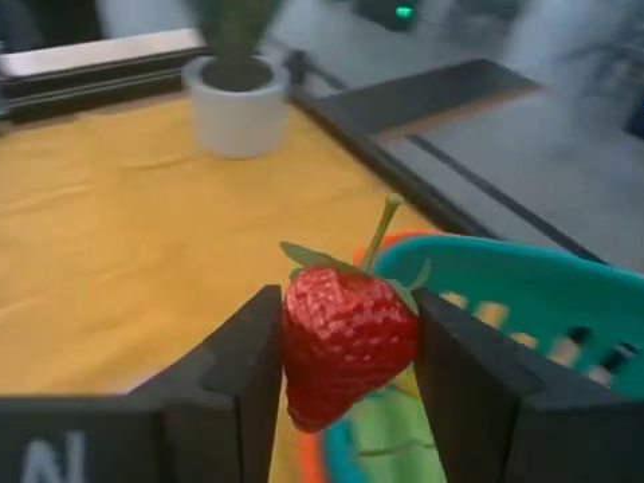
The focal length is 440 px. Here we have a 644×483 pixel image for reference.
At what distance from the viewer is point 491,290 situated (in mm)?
272

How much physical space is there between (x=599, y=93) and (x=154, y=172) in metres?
3.108

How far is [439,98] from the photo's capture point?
252.9 cm

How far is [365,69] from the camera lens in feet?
8.918

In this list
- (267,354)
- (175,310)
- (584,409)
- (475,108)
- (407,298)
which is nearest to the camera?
(584,409)

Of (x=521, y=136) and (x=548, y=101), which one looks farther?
(x=548, y=101)

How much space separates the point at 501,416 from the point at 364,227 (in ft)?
1.117

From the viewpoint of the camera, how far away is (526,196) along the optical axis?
6.395ft

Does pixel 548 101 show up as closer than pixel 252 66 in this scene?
No

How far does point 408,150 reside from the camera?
2.110 m

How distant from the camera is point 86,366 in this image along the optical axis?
0.909ft

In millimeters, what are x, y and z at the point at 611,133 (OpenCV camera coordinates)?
(1587, -594, 2436)

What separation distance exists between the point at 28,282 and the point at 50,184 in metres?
0.120

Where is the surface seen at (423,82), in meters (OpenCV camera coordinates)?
(0.613, -0.966, 2.668)

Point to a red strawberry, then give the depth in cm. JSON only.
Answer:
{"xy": [344, 336], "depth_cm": 9.2}

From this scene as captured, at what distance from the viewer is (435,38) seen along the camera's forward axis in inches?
126.97

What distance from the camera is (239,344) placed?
0.073 m

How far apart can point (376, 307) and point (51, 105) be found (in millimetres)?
523
